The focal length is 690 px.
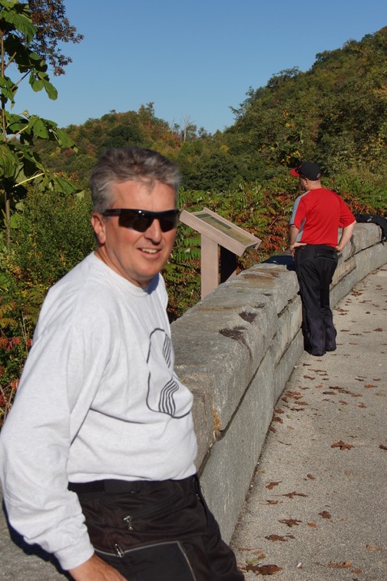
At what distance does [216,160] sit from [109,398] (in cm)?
3531

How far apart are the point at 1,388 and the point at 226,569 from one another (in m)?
3.46

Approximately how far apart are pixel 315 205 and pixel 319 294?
0.88m

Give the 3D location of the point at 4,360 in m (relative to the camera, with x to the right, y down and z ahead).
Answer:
(-1.65, 0.61, 5.99)

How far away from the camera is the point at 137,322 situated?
5.86ft

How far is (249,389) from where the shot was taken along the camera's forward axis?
405 cm

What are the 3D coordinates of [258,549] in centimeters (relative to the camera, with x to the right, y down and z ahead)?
(32, 129, 341)

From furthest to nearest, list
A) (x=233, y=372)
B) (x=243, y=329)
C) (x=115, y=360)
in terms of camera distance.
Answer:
(x=243, y=329) > (x=233, y=372) > (x=115, y=360)

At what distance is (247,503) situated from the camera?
12.8 ft

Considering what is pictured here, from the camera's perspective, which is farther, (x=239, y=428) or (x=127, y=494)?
(x=239, y=428)

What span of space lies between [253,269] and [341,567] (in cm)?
384

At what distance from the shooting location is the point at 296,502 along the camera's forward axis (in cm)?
389

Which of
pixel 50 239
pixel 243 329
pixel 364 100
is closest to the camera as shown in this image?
pixel 243 329

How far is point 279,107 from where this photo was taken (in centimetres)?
4141

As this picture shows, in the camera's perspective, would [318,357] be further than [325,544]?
Yes

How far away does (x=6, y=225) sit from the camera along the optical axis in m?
6.97

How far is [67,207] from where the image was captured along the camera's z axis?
728 centimetres

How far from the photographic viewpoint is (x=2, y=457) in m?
1.48

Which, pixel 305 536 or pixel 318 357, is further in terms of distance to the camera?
pixel 318 357

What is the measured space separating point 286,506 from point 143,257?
2.45 m

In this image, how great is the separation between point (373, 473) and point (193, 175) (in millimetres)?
33456

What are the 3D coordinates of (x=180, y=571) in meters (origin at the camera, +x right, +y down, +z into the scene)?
(-0.03, 0.72, 1.75)

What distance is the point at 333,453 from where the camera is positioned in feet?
14.9
